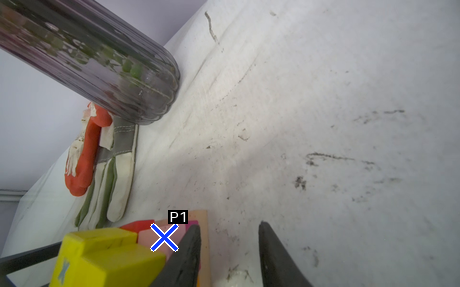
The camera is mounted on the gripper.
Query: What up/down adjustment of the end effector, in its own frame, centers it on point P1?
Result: down by 0.3 cm
